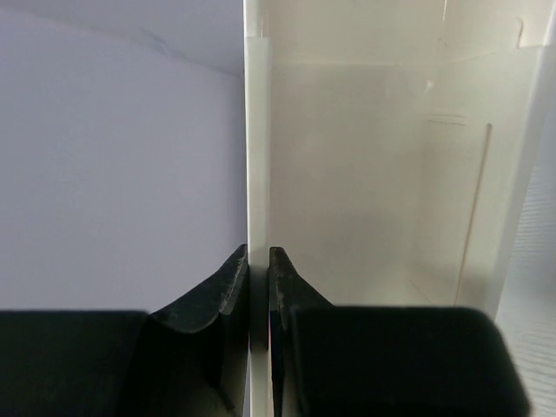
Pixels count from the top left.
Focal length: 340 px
extra camera distance the spot at (x=139, y=264) compared to the white tray at (x=258, y=130) (m) = 0.408
the spot at (x=116, y=148) distance to camera (m) = 0.515
range to the spot at (x=173, y=95) (m) = 0.580
farther of the spot at (x=136, y=189) and the spot at (x=412, y=148) = spot at (x=136, y=189)
the spot at (x=64, y=169)/the spot at (x=485, y=47) closer to camera = spot at (x=485, y=47)
distance between the white tray at (x=258, y=130) and the spot at (x=139, y=264) (m) = 0.467
